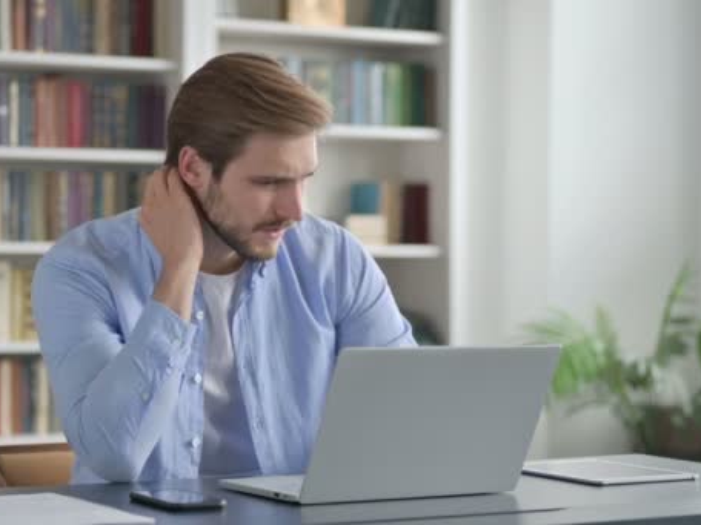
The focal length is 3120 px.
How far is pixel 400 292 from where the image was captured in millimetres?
10211

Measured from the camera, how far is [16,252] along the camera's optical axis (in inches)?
352

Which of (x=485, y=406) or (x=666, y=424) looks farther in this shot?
(x=666, y=424)

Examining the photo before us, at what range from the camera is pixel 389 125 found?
32.0 ft

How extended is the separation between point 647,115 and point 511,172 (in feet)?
1.63

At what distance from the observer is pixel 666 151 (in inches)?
405

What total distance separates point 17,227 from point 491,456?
5.28 meters

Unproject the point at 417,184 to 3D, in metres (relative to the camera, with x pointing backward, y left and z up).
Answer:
(-9.90, -0.21, 0.25)

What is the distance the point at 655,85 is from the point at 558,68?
20.1 inches

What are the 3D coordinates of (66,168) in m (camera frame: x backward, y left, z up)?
(-9.45, 0.86, 0.29)

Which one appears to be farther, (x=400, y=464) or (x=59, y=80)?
(x=59, y=80)

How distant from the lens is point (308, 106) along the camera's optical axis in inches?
183

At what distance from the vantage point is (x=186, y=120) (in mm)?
4828

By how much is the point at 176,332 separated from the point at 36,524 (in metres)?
1.14

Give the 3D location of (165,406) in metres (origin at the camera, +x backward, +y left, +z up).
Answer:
(-4.32, 0.26, -0.20)

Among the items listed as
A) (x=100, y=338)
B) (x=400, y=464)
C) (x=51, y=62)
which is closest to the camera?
(x=400, y=464)

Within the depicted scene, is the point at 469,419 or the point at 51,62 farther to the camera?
the point at 51,62

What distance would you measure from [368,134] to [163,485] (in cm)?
562

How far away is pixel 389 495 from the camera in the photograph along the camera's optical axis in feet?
12.2

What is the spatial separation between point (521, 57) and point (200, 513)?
6682mm

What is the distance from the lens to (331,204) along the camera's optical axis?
10023 mm

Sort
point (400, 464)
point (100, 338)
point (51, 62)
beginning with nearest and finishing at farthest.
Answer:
point (400, 464) < point (100, 338) < point (51, 62)

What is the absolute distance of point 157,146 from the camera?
9.22 meters
